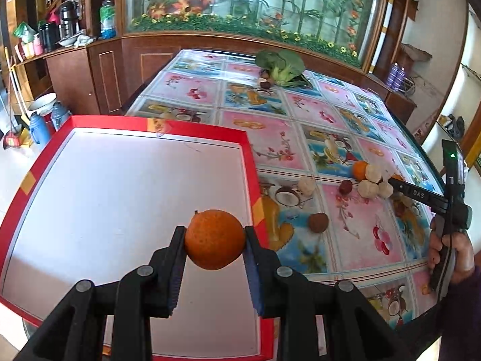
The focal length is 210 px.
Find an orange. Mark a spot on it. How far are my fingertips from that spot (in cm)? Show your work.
Where the fingertips would meet: at (212, 234), depth ≈ 13.1 cm
Orange: at (214, 240), depth ≈ 9.9 cm
Ahead = object depth − fingertip depth = 9.9 − 13.1 = -3.2 cm
Right of the fingertips ≈ 0.1 cm
Down from the fingertips ≈ -0.5 cm
Straight-line distance = √(ahead² + right² + down²) = √((-3.2)² + 0.1² + (-0.5)²) = 3.2 cm
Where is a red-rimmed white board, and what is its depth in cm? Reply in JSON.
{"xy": [106, 196], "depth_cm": 20.1}
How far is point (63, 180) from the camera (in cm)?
20.3
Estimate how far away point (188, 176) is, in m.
0.238
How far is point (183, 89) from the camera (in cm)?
40.3
